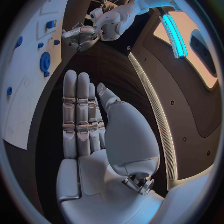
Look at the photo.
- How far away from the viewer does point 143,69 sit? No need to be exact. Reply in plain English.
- The camera is separated from point 143,69 by 1.7 m.
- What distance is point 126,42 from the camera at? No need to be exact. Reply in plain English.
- The camera is separated from point 126,42 by 2.0 m.
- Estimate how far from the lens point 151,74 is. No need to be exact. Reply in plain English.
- The camera is separated from point 151,74 by 1.4 m.
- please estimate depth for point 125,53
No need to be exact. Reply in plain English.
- The estimated depth of point 125,53 from the camera is 2.3 m.
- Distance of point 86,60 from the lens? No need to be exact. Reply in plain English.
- Seen from the camera, point 86,60 lies at a depth of 1.0 m.
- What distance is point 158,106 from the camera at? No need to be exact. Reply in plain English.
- Along the camera's viewing axis, point 158,106 is 1.1 m out.
